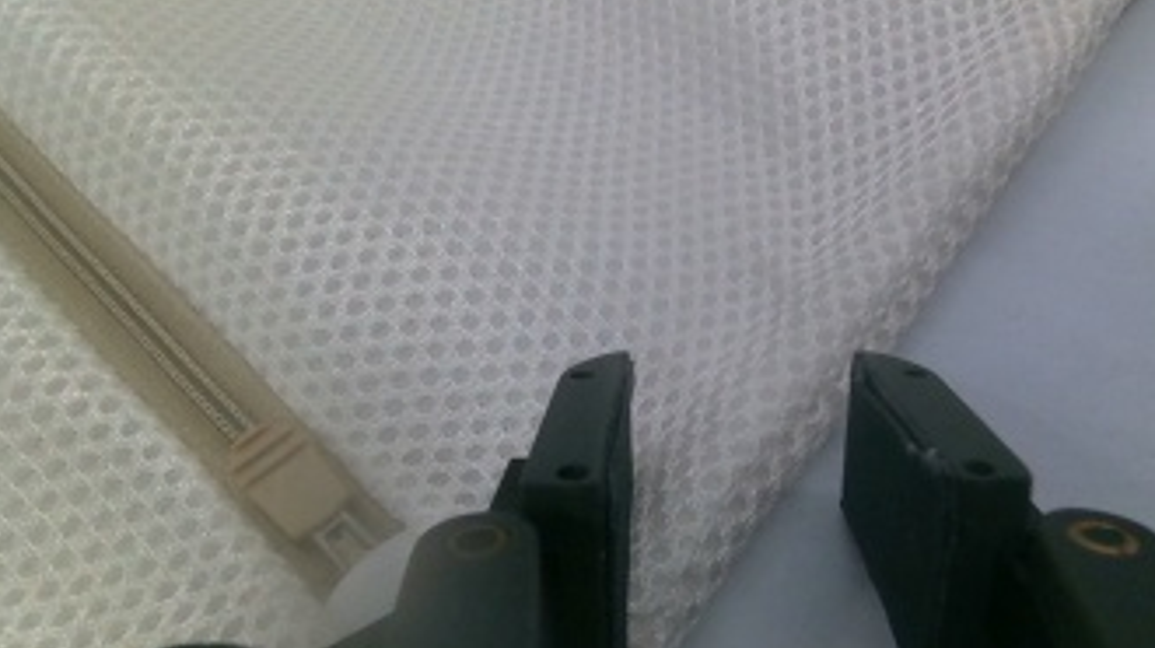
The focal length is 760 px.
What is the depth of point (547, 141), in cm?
14.7
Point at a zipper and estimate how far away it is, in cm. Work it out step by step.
Location: (194, 380)
Endpoints: (100, 351), (169, 287)
Size in the image = sqrt((169 - 100)^2 + (351 - 287)^2) = 94 px
Physical size ≈ 1.4 cm
Distance = focal length * physical size / size in the image = 760 * 1.4 / 94 = 11.3 cm
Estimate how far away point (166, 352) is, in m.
0.118
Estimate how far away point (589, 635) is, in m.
0.075
